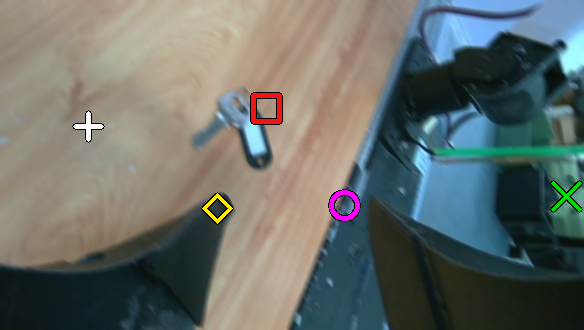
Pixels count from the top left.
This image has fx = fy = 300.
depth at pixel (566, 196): 328.7 centimeters
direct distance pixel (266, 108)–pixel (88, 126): 12.1 centimeters
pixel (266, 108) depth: 23.8 centimeters
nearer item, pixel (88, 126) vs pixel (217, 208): pixel (217, 208)
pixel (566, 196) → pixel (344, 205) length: 421.7 centimeters
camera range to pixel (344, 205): 28.8 centimeters
